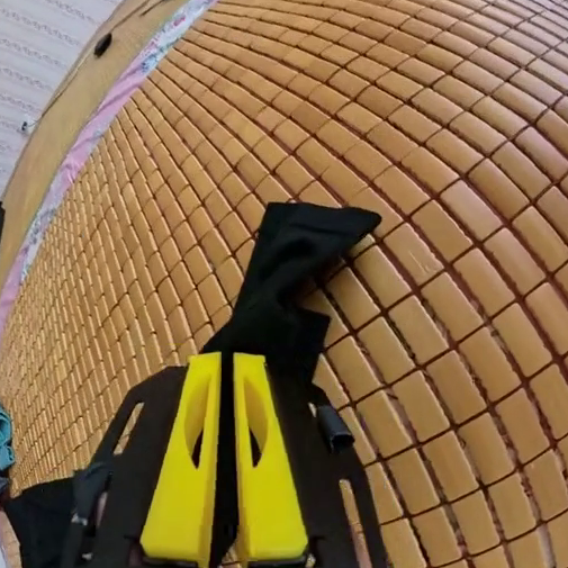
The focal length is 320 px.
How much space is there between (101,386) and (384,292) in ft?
1.288

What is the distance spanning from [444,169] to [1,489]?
1.144 meters

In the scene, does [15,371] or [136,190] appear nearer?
[136,190]

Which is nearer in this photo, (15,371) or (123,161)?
(123,161)

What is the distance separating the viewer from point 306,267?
0.234 m

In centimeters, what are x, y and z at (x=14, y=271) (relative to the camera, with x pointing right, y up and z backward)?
(-89.5, 9.5, -82.3)

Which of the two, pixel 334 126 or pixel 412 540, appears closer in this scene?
pixel 412 540

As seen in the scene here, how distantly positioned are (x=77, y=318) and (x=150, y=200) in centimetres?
24.7

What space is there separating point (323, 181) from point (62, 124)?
112.2cm

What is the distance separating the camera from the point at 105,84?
0.725 m

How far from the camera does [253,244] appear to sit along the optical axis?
11.68 inches

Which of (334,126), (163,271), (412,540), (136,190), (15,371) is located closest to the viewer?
(412,540)

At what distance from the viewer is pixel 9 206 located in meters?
1.155

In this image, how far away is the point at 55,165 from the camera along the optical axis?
2.576ft

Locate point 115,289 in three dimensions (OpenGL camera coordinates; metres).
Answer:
(-0.238, 0.000, -0.410)

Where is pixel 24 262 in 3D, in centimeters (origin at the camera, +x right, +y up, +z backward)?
(-77.0, 10.9, -75.4)

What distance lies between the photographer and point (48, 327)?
531mm

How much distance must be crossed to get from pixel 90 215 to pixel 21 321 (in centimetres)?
43.9

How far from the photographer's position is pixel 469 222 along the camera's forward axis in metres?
0.203

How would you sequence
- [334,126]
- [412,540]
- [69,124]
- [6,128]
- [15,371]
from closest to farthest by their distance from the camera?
[412,540]
[334,126]
[15,371]
[69,124]
[6,128]

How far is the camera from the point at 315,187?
27.6cm

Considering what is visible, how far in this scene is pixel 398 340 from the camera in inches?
8.14

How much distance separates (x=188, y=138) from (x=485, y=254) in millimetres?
373
